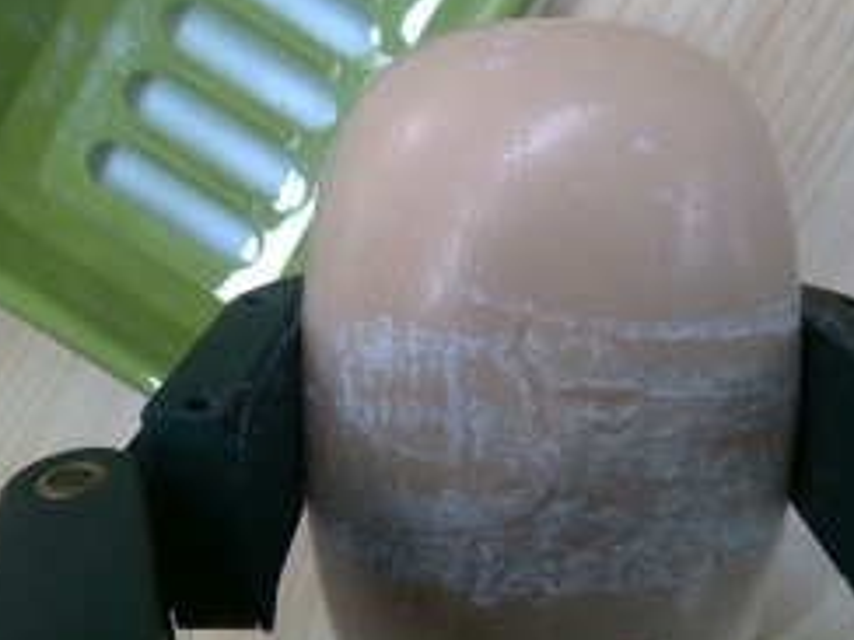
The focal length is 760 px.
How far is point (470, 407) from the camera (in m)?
0.069
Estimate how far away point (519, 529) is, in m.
0.071
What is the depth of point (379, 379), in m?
0.071
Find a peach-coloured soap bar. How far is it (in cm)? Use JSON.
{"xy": [551, 313], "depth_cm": 6.6}
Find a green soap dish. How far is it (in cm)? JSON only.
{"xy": [159, 36], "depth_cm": 16.0}
